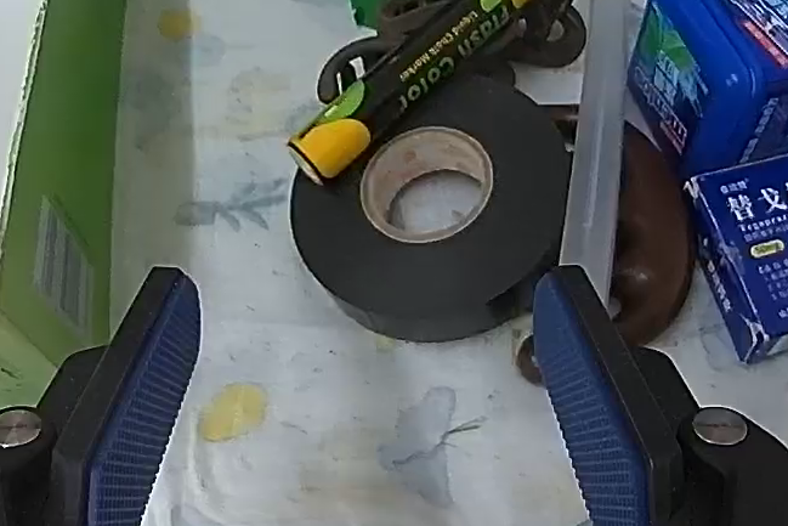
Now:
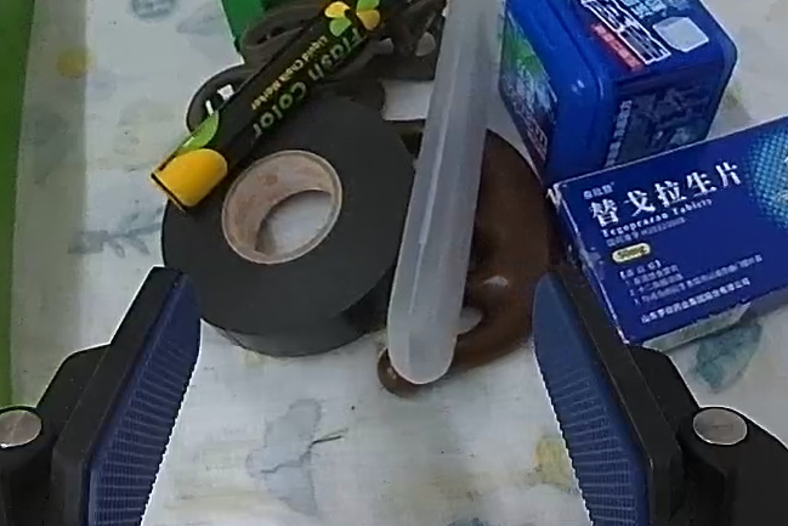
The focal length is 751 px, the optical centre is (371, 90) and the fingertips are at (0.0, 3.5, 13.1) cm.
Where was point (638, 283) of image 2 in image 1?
[775, 278]
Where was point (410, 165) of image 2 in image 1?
[565, 149]
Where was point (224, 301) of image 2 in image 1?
[356, 281]
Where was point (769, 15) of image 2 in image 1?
out of view
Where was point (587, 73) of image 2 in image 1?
[741, 67]
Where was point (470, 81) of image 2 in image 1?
[616, 69]
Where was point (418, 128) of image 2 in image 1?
[569, 112]
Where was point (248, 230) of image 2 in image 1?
[384, 207]
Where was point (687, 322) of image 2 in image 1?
out of view
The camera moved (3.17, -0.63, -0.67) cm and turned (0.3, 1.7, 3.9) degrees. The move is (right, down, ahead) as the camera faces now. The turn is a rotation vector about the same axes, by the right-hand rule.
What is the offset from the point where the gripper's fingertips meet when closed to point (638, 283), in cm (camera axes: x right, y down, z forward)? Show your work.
Same point in image 1: (775, 278)
Lens distortion: too large to triangulate
Depth ≈ 16.8 cm
Right of the camera ≈ 6.4 cm
Down from the camera ≈ 4.6 cm
Offset = (right, down, depth) - fingertips = (6.4, 4.6, 16.8) - (0.0, 3.5, 13.1) = (6.4, 1.1, 3.7) cm
Would the fingertips close on that exact spot? no
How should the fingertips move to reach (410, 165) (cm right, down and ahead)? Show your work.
Same point in image 1: (565, 149)
Lens distortion: small
Corrected for the turn = (565, 149) rotated by (-0.3, -1.7, -3.9) degrees = (545, 140)
Parallax in x = 545 - 410 = 135 px
Pixels from centre = 545 - 371 = 174 px
Depth = (focal length * move right - pixels from centre * move ahead) / parallax = (751 * 3.17 - 174 * (-0.67)) / 135 = (2380.67 - (-116.58)) / 135 = 2497.25 / 135 = 18.5 cm
Right of the camera = (x - centre x) * depth / focal length = (410 - 371) * 18.5 / 751 = 1.0 cm
Down from the camera = (y - centre y) * depth / focal length = (165 - 90) * 18.5 / 751 = 1.8 cm
Offset = (right, down, depth) - fingertips = (1.0, 1.8, 18.5) - (0.0, 3.5, 13.1) = (1.0, -1.7, 5.4) cm
Would the fingertips close on that exact spot? no
